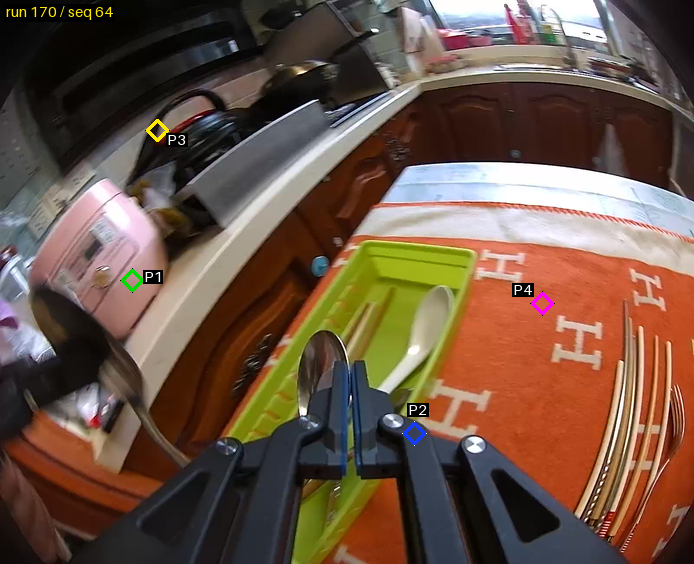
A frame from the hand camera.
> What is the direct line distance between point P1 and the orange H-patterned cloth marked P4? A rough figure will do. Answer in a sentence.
The segment joining point P1 and the orange H-patterned cloth marked P4 has a length of 18 inches.
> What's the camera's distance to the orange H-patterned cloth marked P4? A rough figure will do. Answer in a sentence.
The camera is separated from the orange H-patterned cloth marked P4 by 7 inches.
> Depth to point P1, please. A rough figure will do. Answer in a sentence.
Point P1 sits 10 inches from the camera.
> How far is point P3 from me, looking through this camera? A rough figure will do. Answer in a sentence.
The camera sees point P3 at a depth of 12 inches.
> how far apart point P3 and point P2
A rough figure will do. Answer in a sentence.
Between point P3 and point P2, the distance is 22 inches.
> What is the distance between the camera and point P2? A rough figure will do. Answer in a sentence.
Point P2 has a depth from the camera of 3 inches.
